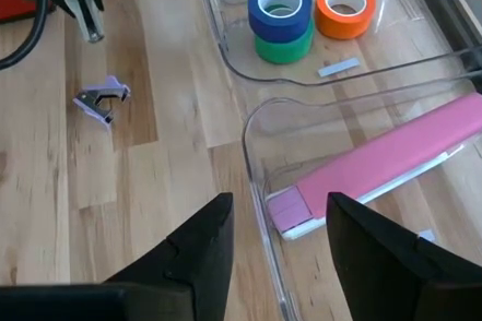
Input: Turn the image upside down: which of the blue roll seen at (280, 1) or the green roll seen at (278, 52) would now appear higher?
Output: the green roll
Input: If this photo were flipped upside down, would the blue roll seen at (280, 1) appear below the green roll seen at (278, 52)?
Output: yes
